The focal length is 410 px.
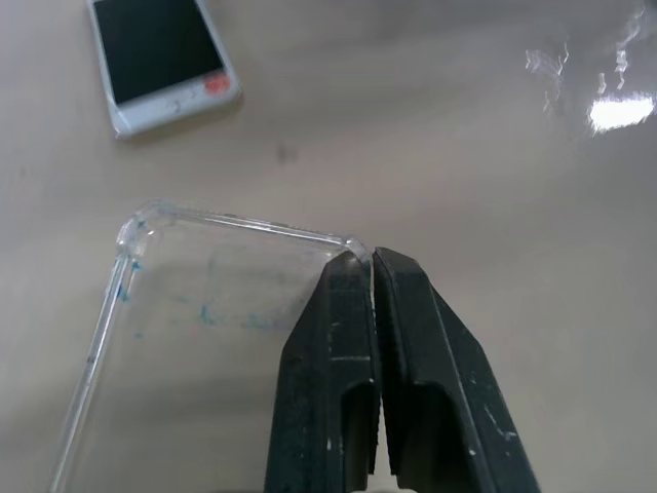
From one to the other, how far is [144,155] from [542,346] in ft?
0.50

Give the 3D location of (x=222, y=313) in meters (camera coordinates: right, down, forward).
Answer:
(-0.029, 0.019, 0.112)

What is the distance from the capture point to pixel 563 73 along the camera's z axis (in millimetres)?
169

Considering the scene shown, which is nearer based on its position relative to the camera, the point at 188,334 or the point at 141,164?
the point at 188,334

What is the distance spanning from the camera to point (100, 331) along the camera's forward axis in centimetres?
11.6

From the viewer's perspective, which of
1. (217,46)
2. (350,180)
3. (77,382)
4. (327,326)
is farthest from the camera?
(217,46)

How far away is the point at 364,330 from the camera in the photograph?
0.07 m

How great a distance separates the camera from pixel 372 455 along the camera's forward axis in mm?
65

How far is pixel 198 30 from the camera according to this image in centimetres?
18.5

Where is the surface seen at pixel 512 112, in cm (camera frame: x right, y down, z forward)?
(7.3, -5.3, 15.9)

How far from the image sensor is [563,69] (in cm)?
17.0

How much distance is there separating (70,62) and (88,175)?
71 millimetres

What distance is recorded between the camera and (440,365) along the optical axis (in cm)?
6.1

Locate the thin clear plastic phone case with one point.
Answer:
[210,329]

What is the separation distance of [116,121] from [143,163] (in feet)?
0.09

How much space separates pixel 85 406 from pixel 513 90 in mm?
185

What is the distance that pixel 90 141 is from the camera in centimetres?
16.0

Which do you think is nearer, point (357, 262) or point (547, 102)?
point (357, 262)
